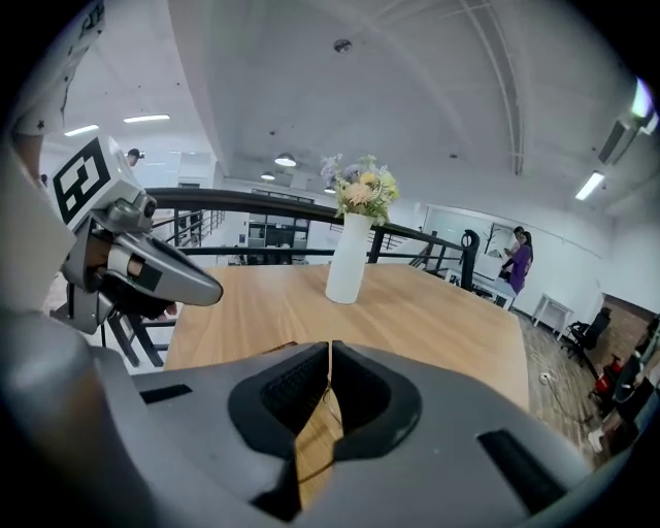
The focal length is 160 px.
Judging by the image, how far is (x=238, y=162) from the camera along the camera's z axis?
4.45m

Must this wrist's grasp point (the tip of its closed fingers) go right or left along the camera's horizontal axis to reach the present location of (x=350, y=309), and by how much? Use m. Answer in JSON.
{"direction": "right", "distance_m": 0.053}

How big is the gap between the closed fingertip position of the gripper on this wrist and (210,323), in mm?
265

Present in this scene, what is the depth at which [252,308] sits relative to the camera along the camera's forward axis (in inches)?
12.38

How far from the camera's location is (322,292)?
452 millimetres

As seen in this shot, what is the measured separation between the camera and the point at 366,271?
2.368ft

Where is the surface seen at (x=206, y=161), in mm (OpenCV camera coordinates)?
(-3370, -2785, 3034)

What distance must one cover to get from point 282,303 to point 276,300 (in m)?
0.02

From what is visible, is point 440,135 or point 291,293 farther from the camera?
point 440,135

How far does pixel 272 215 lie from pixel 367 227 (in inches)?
17.34

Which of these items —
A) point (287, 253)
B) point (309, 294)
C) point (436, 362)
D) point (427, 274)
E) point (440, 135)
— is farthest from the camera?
point (440, 135)

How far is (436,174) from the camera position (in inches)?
147.10

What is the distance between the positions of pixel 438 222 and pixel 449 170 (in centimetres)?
165.6

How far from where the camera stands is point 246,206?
1.770ft

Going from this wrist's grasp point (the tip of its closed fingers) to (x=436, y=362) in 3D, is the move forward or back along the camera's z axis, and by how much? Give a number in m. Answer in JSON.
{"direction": "forward", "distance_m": 0.137}

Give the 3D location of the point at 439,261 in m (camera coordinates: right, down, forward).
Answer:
(1.434, -0.046, 1.833)

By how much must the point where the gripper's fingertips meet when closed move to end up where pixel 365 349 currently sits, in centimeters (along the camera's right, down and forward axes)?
(2.9, 0.3, -1.2)

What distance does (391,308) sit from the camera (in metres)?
0.43

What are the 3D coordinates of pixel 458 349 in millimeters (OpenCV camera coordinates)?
(298, 199, 281)

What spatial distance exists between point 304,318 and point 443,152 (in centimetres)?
487.9

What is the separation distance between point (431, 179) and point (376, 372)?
5.50m

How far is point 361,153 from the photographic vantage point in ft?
13.05

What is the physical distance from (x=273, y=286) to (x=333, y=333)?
0.23 metres

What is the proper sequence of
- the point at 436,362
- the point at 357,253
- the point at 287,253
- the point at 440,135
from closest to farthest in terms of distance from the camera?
the point at 436,362 → the point at 357,253 → the point at 287,253 → the point at 440,135

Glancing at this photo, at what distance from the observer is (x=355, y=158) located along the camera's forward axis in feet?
14.07

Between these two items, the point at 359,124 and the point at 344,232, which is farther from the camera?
the point at 359,124
